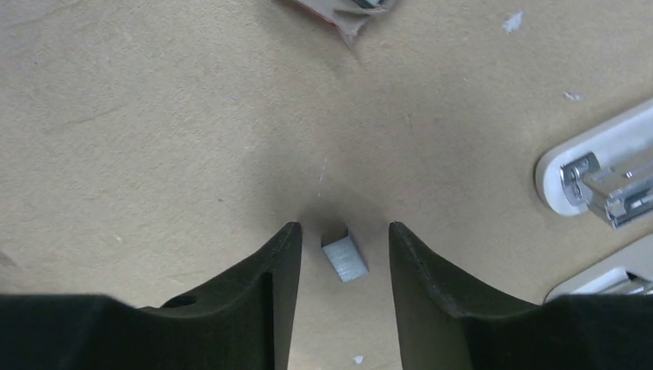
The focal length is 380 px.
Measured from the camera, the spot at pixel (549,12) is 12.0 cm away.
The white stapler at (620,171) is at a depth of 12.5 cm.
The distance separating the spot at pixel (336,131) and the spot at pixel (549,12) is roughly 8.1 cm.
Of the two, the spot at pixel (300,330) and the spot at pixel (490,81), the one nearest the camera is the spot at pixel (490,81).
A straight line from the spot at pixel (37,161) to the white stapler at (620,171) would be 21.0 cm long.
